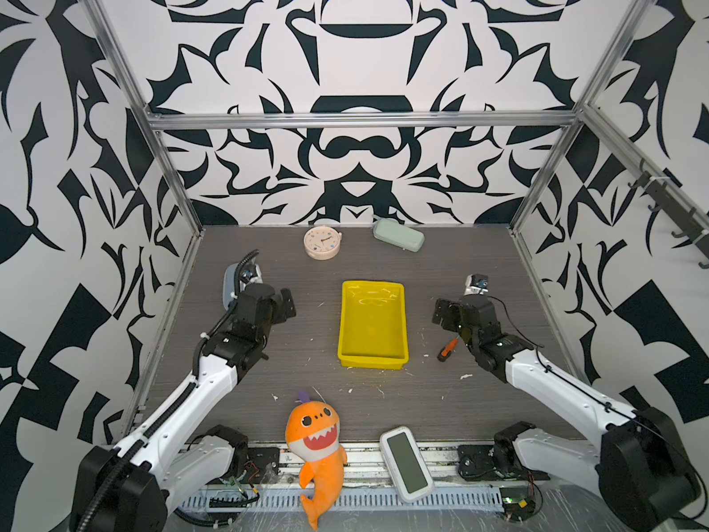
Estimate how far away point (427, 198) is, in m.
1.190
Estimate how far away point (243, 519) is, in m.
0.688
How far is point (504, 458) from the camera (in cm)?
65.9
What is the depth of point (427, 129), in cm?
100.6
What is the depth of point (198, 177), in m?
1.127
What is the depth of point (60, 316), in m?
0.677
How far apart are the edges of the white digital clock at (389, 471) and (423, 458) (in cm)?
7.8
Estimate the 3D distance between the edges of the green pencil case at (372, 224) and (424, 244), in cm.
19.9
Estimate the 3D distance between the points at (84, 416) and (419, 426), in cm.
74.8
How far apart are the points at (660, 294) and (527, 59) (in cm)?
62.8
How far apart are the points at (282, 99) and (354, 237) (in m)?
0.499
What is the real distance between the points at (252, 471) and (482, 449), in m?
0.516
